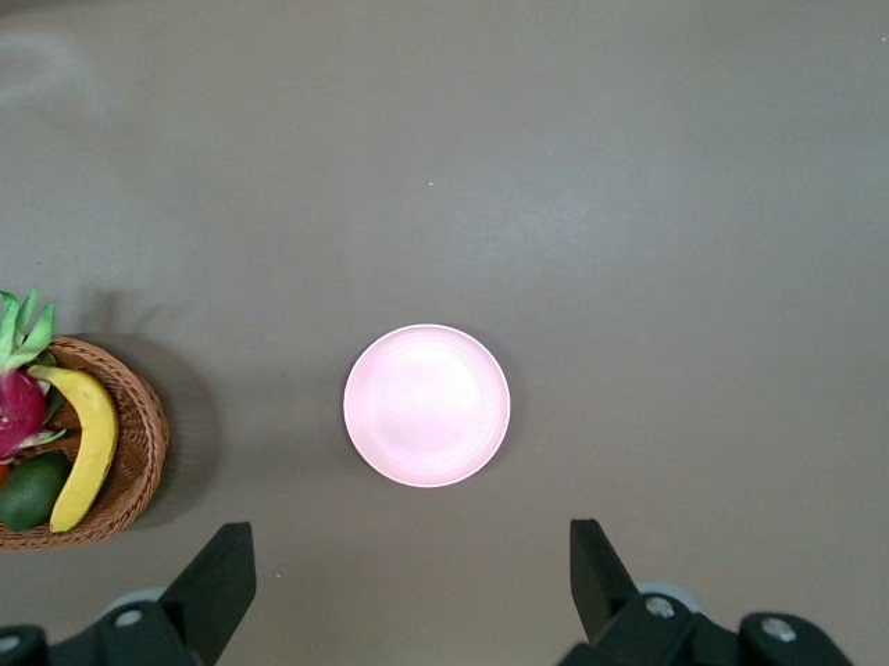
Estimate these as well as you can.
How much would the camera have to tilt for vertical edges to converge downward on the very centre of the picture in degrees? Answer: 5
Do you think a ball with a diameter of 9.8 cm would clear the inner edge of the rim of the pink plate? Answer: yes
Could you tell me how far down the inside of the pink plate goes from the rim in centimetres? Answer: 1.4
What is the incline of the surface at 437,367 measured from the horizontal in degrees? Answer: 1
